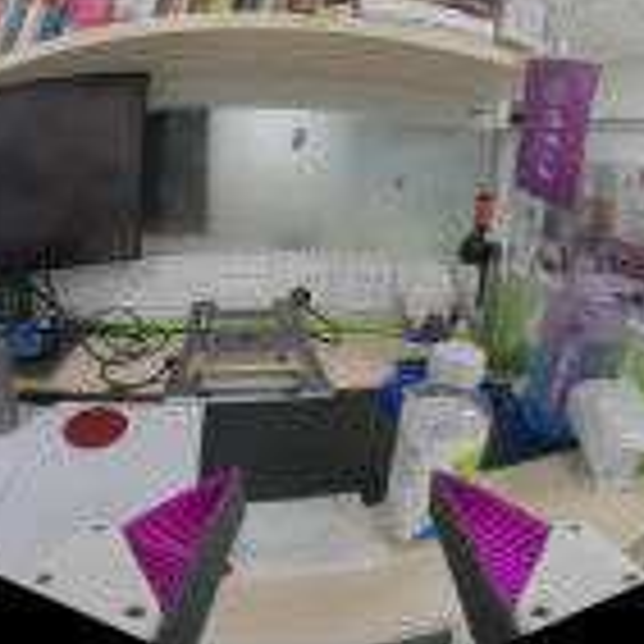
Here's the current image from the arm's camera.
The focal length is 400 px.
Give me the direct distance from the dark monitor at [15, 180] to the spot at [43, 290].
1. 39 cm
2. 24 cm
2
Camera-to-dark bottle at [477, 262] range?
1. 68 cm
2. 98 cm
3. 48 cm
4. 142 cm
1
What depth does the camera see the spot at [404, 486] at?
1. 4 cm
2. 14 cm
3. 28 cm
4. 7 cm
3
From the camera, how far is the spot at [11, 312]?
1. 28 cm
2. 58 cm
2
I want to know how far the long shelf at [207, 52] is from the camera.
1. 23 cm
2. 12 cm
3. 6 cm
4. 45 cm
4
